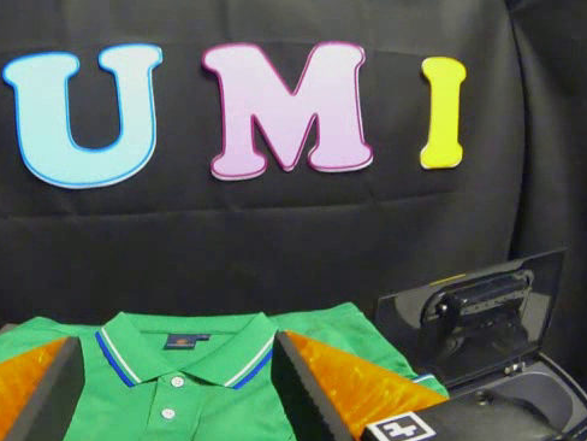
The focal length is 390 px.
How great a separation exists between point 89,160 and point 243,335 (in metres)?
0.564

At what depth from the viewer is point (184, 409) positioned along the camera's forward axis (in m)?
0.242

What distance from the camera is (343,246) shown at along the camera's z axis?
91.0cm

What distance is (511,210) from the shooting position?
107.9 centimetres

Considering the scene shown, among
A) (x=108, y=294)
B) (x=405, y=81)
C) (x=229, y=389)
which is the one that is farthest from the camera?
(x=405, y=81)

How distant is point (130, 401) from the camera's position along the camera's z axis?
24.5 centimetres

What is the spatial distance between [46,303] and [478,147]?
1.156 m

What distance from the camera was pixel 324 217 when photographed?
0.880m

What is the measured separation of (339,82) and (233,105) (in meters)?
0.251

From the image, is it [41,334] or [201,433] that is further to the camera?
[41,334]

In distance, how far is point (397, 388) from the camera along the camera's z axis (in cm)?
10.7

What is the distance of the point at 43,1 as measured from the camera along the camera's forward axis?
1.877 ft

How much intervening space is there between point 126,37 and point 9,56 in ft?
0.842

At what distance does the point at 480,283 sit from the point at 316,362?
451 mm

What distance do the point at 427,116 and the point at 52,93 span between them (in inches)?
33.89

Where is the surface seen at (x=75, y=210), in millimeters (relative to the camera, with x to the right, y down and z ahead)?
(-430, -17, 698)

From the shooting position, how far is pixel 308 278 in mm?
898

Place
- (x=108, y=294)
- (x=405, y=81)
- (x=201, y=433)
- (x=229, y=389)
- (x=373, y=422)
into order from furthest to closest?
(x=405, y=81)
(x=108, y=294)
(x=229, y=389)
(x=201, y=433)
(x=373, y=422)

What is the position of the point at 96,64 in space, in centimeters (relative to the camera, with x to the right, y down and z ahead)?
(-37.4, -35.5, 65.0)

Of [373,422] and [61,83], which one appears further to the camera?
[61,83]

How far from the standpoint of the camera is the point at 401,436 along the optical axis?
74 mm

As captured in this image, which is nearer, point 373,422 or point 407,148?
point 373,422

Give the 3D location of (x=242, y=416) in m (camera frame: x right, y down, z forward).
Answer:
(-0.024, 0.153, 0.239)
